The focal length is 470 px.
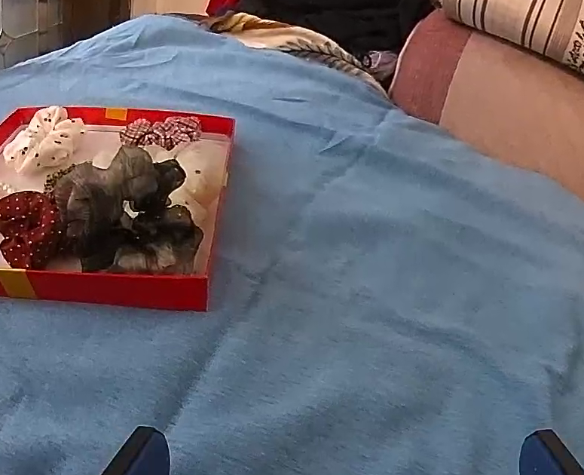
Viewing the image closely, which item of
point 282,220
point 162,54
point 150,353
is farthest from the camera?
point 162,54

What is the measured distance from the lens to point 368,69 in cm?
76.0

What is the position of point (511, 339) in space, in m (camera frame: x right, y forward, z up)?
(0.177, 0.337, -0.080)

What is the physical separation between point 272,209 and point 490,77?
1.493 feet

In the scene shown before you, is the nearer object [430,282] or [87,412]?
[87,412]

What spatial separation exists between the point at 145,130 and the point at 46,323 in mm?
222

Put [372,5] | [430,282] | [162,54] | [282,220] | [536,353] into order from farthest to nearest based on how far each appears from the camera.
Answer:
[372,5] > [162,54] > [282,220] > [430,282] > [536,353]

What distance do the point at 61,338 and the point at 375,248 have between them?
262 mm

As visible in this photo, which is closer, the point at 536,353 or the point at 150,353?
the point at 150,353

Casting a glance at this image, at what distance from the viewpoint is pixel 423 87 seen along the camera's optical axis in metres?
0.71

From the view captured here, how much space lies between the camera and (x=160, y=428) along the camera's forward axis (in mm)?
232

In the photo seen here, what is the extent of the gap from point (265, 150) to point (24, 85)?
410mm

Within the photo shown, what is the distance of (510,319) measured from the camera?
356 mm

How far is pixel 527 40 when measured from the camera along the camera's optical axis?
58.1 centimetres

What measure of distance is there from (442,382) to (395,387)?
0.123 feet

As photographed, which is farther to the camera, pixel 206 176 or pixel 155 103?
pixel 155 103

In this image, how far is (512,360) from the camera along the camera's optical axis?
318 millimetres

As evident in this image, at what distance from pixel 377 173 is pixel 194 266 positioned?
269mm

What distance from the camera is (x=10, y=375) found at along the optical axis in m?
0.24

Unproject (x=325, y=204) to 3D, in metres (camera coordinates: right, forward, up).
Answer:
(0.031, 0.434, 0.031)

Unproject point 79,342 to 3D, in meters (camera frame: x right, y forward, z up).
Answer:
(-0.137, 0.268, -0.062)

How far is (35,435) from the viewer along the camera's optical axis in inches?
8.42

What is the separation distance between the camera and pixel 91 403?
0.24m
